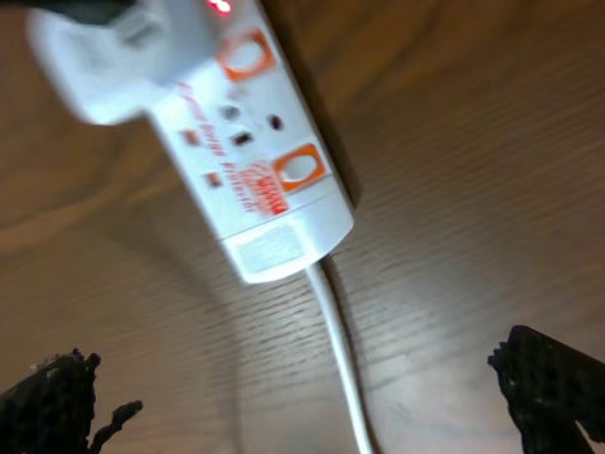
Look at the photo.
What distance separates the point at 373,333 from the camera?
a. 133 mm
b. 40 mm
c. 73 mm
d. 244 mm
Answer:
d
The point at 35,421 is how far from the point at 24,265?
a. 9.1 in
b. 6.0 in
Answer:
a
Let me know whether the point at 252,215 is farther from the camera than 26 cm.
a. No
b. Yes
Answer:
a
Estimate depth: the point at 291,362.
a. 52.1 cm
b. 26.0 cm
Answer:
b
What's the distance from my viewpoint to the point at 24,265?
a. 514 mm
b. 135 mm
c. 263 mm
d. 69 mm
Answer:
c
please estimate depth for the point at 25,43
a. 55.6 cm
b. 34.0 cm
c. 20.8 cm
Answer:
c
